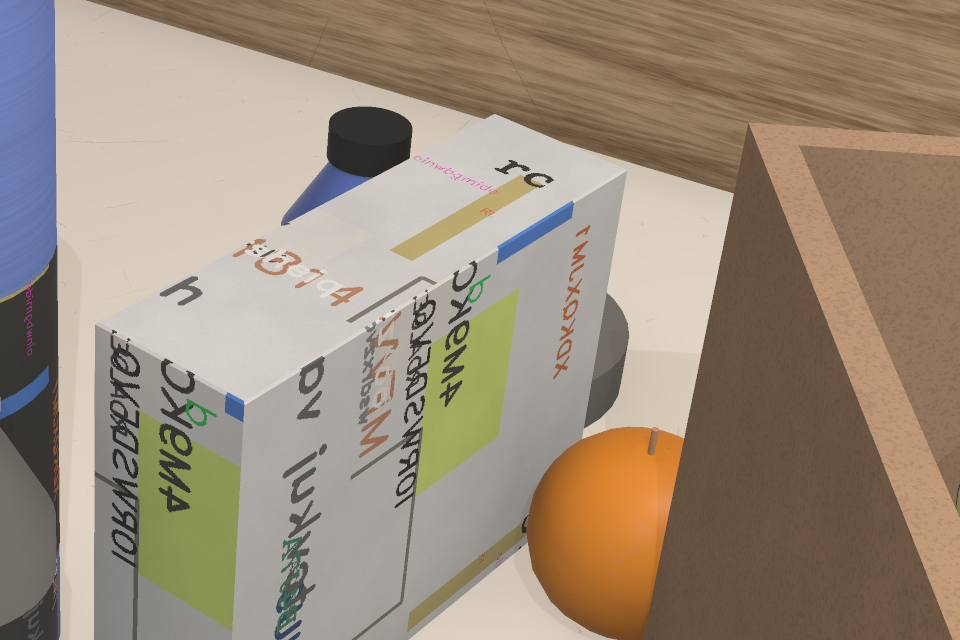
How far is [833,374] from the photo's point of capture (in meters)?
0.460

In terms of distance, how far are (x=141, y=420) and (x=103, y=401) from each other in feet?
0.050

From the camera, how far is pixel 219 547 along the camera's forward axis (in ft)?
1.855

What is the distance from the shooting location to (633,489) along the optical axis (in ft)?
2.158

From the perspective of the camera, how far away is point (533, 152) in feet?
2.224

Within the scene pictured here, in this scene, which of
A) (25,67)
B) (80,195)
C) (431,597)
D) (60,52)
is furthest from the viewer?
(60,52)

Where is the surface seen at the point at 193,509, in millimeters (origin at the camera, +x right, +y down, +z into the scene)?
(-83, 55, 566)

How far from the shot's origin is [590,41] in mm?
985

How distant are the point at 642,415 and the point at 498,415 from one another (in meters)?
0.159

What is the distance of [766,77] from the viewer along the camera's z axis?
955mm

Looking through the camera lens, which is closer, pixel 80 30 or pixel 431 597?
pixel 431 597

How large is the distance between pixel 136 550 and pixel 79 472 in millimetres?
159

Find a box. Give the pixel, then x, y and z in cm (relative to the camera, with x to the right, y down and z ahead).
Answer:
(353, 400), at (-3.8, 2.4, 58.2)

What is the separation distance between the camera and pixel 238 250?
601mm

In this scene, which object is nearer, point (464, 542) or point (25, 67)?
point (25, 67)

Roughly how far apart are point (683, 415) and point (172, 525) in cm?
30.1

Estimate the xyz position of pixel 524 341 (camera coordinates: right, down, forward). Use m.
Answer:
(0.015, 0.007, 0.663)

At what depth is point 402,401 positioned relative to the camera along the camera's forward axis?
608 millimetres
